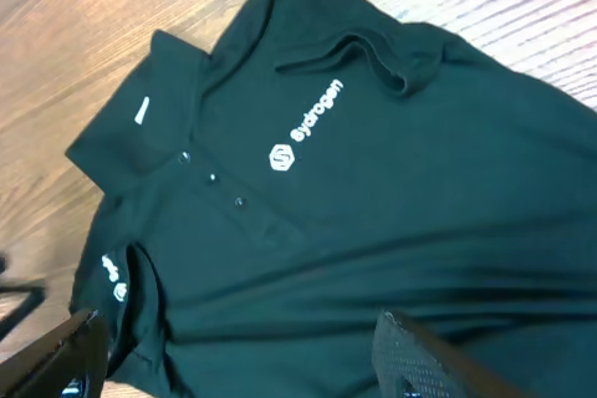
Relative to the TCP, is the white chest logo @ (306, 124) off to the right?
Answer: Yep
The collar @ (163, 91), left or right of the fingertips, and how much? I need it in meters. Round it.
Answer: 0.09 m left
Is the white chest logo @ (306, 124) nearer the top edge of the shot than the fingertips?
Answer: Yep
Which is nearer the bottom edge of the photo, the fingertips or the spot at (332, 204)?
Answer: The fingertips
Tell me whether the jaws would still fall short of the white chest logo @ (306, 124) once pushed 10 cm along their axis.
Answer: Yep
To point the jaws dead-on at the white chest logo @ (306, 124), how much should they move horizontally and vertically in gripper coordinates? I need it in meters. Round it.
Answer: 0.06 m right and 0.03 m down
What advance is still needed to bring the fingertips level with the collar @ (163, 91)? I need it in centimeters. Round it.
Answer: ~37 cm
